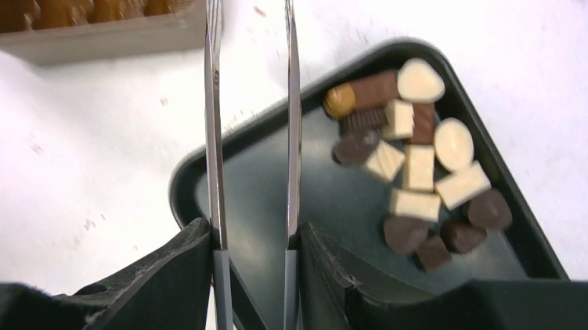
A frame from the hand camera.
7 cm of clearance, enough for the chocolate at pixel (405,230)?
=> Yes.
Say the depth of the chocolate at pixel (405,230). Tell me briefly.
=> Looks like 26.4 cm.
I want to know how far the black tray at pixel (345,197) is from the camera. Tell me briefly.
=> Somewhere near 28.3 cm.
